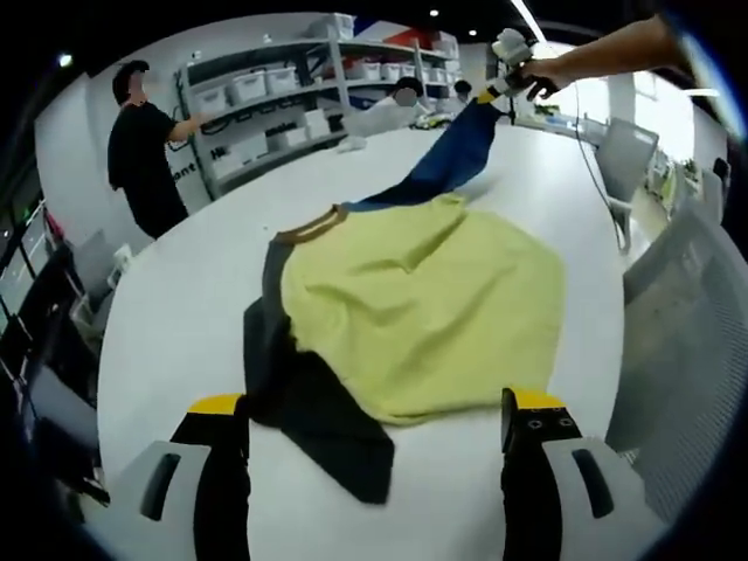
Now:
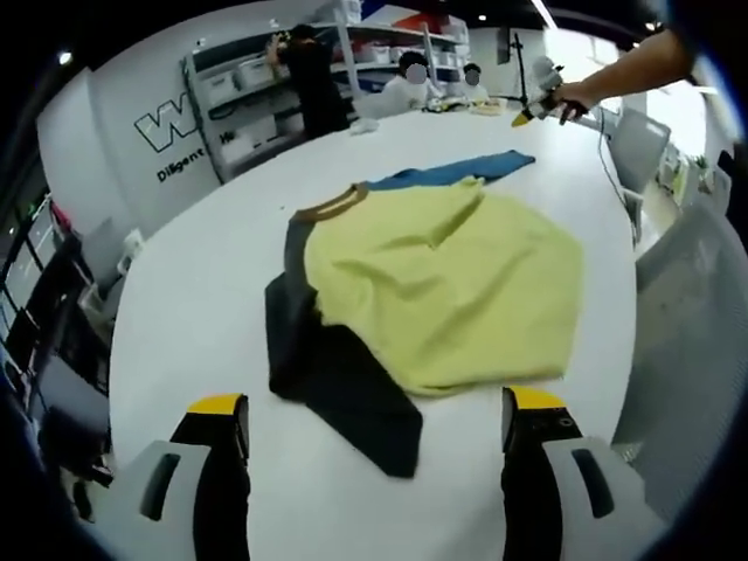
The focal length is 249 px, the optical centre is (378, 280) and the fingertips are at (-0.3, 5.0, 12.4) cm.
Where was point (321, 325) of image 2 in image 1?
[296, 351]
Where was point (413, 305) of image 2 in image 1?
[385, 331]
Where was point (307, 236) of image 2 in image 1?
[286, 259]
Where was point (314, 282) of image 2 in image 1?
[289, 307]
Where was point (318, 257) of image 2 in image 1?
[294, 282]
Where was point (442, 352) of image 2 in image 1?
[414, 379]
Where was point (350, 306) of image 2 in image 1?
[322, 333]
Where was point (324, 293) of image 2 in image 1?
[298, 319]
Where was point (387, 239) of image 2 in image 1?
[363, 262]
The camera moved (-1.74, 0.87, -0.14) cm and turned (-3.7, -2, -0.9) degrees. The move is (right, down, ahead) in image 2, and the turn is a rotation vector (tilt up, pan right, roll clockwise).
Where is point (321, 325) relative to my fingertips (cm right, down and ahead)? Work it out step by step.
Same point in image 1: (296, 351)
Lens distortion: too large to triangulate
Depth ≈ 22.2 cm
Right of the camera ≈ -5.2 cm
Down from the camera ≈ 4.2 cm
Offset = (right, down, depth) − fingertips = (-5.2, 4.2, 22.2) − (-0.3, 5.0, 12.4) = (-4.9, -0.8, 9.8) cm
Between the fingers? no
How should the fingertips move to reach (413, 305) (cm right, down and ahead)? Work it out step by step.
Same point in image 1: (385, 331)
Lens distortion: small
Without the rotation = (385, 331) rotated by (3.7, 2, 0.9) degrees = (393, 315)
Shift in x = 393 − 413 = -20 px
Pixels from centre = 393 − 378 = 15 px
Depth = (focal length × move right − pixels from centre × move ahead) / shift = (249 × (-1.74) − 15 × (-0.14)) / (-20) = (-433.26 − (-2.1)) / (-20) = -431.16 / (-20) = 21.6 cm
Right of the camera = (x − centre x) × depth / focal length = (413 − 378) × 21.6 / 249 = 3.0 cm
Down from the camera = (y − centre y) × depth / focal length = (305 − 280) × 21.6 / 249 = 2.2 cm
Offset = (right, down, depth) − fingertips = (3.0, 2.2, 21.6) − (-0.3, 5.0, 12.4) = (3.3, -2.8, 9.2) cm
Between the fingers? no
